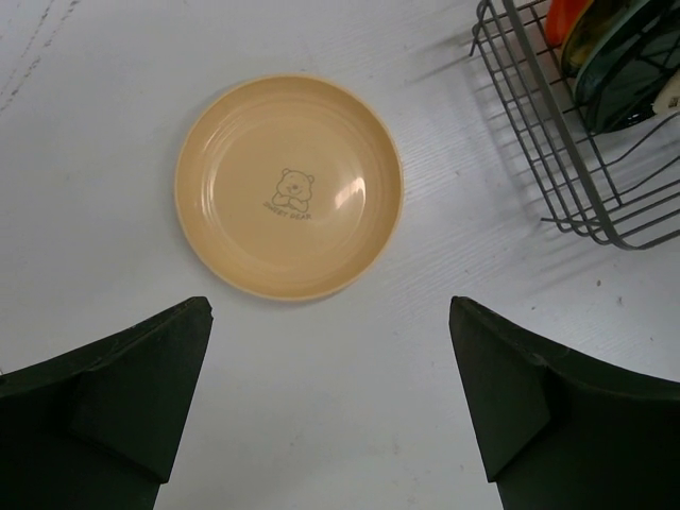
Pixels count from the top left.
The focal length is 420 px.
1. Where along the depth axis is the large peach plate seen at (289, 186), counting from the camera?
The z-distance from the camera to the large peach plate seen at (289, 186) is 0.384 m.
2. From the surface at (173, 441), how far is the large peach plate seen at (289, 186)?
The distance from the surface at (173, 441) to the large peach plate seen at (289, 186) is 0.290 m.
3. Need depth of the white table seen at (106, 128) from the camera.
The camera's distance to the white table seen at (106, 128) comes out to 0.381 m.
